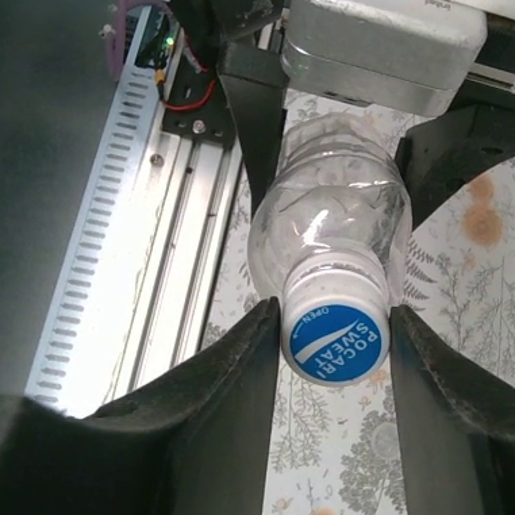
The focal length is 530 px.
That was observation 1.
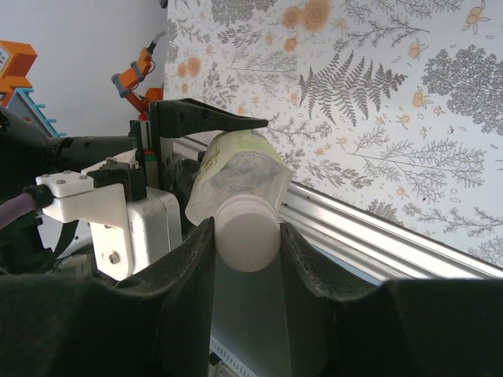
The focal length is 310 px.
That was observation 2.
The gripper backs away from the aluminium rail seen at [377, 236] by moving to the left.
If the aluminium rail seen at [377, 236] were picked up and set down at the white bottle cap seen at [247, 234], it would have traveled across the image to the left.
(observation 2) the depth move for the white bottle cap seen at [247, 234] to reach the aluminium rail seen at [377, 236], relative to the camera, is farther
